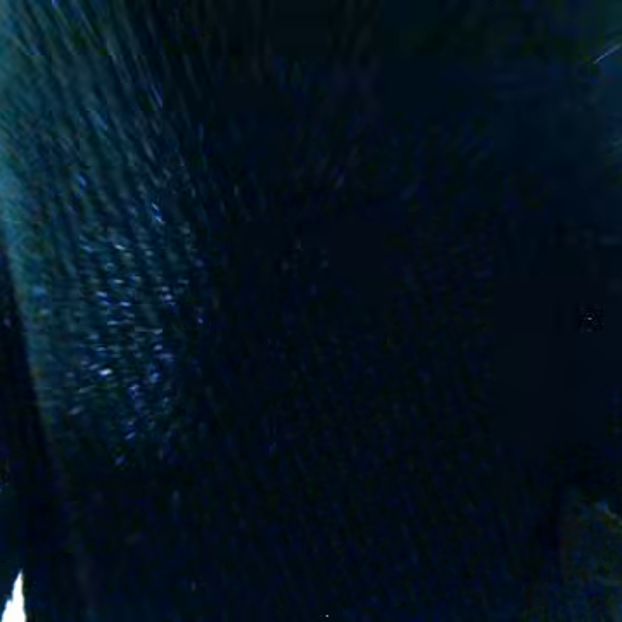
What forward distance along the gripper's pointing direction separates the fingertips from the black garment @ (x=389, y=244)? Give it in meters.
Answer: 0.023 meters.
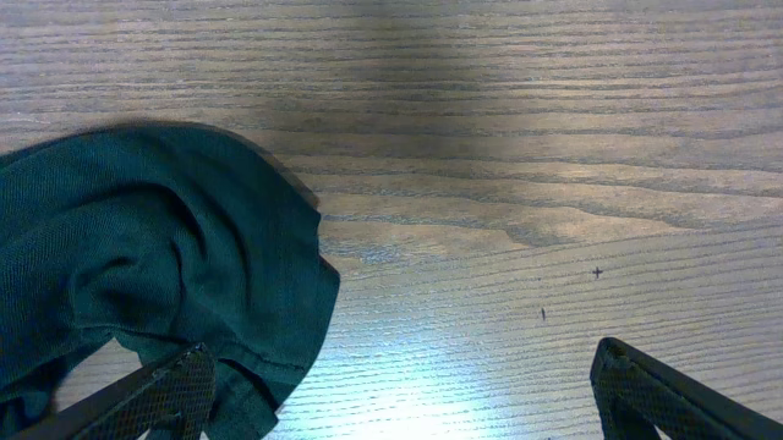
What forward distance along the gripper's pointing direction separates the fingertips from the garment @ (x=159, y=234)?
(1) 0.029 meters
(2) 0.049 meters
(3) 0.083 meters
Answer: (3)
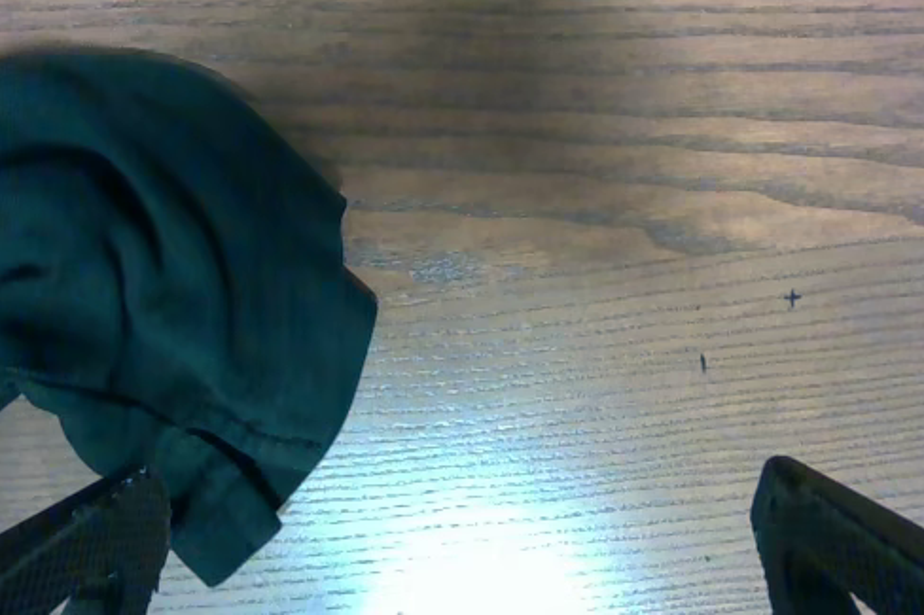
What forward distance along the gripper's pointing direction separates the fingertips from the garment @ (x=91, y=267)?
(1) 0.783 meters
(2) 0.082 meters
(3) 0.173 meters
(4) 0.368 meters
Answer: (2)
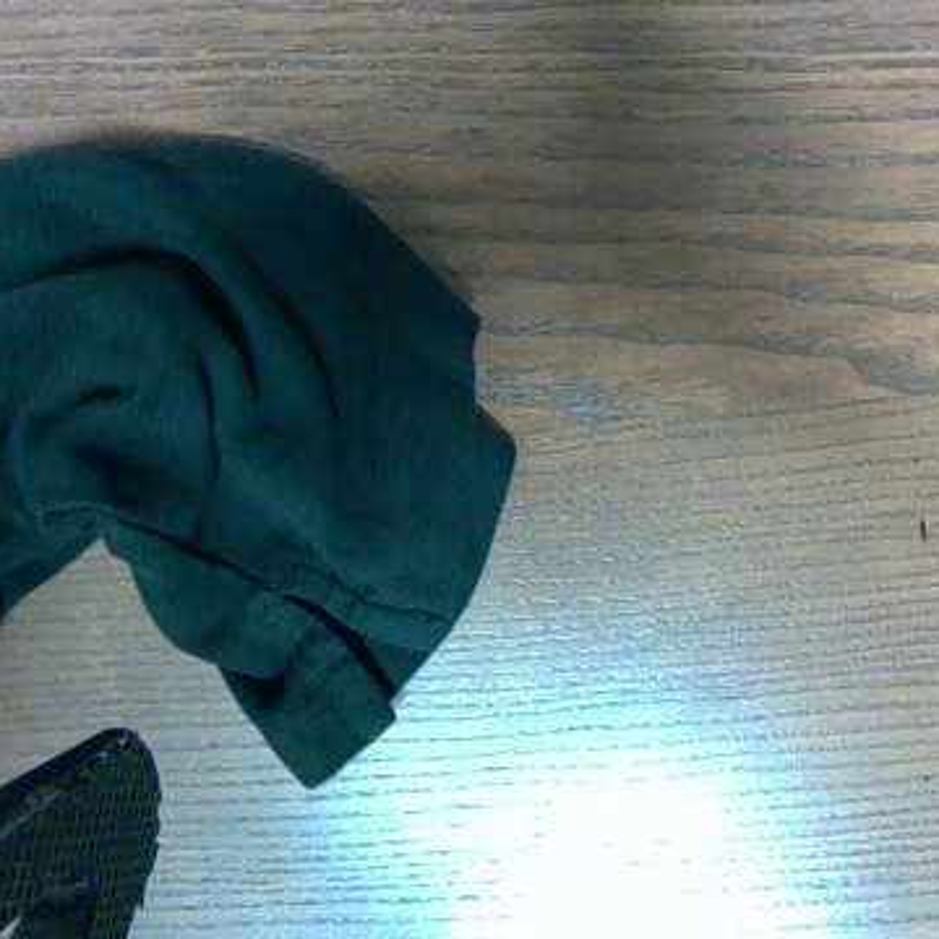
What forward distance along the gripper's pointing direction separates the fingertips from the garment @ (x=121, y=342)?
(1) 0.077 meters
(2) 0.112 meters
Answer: (2)
